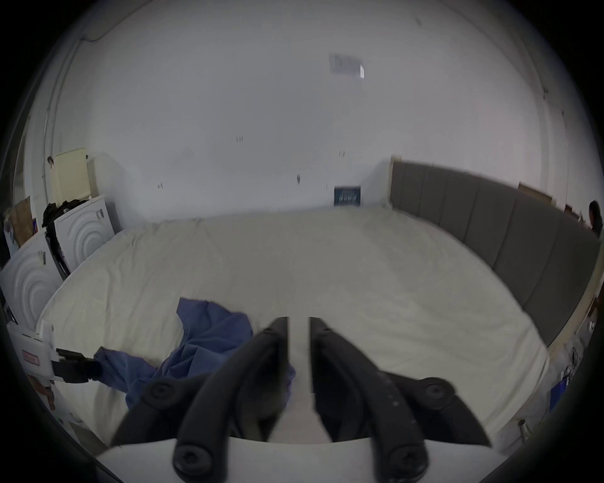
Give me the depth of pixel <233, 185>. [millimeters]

1037 mm

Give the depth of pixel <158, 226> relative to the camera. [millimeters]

922 mm

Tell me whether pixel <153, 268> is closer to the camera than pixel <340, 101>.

yes

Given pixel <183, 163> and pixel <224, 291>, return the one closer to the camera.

pixel <224, 291>

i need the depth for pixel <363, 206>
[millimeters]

1024 mm

